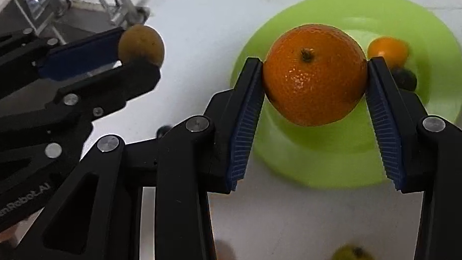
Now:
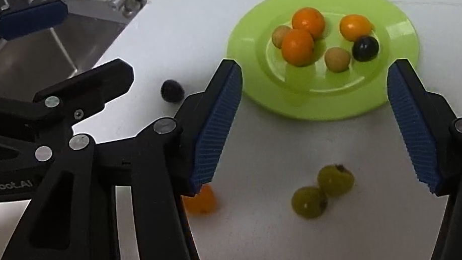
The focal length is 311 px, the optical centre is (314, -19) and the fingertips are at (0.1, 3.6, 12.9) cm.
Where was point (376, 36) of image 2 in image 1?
[412, 66]
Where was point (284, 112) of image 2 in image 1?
[296, 177]
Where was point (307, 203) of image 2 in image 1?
out of view
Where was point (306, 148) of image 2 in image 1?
[321, 217]
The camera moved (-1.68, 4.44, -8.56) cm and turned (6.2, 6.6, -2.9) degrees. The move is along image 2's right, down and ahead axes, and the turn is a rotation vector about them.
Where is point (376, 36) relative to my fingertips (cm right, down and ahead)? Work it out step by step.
Match in image 1: (412, 66)
Lens distortion: small
Without the rotation = (412, 66) rotated by (-6.2, -6.6, 2.9) degrees = (371, 104)
Disparity in y = 104 − 36 = 68 px
Pixels from centre = 104 − (-19) = 123 px
Depth = (focal length × move down − pixels from centre × move ahead) ÷ disparity = (311 × 4.44 − 123 × (-8.56)) ÷ 68 = (1380.84 − (-1052.88)) ÷ 68 = 2433.72 ÷ 68 = 35.8 cm
Right of the camera ≈ 7.3 cm
Down from the camera ≈ 6.5 cm
From the fingertips = (right, down, depth) − fingertips = (7.3, 6.5, 35.8) − (0.1, 3.6, 12.9) = (7.2, 2.9, 22.9) cm
If I closed now, would that point be between the fingertips? no
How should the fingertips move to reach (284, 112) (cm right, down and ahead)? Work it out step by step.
Match in image 1: (296, 177)
Lens distortion: too large to triangulate
Estimated depth ≈ 27.0 cm
Right of the camera ≈ -2.8 cm
Down from the camera ≈ 12.2 cm
From the fingertips = (right, down, depth) − fingertips = (-2.8, 12.2, 27.0) − (0.1, 3.6, 12.9) = (-2.9, 8.6, 14.1) cm
If I closed now, would that point be between the fingertips? no
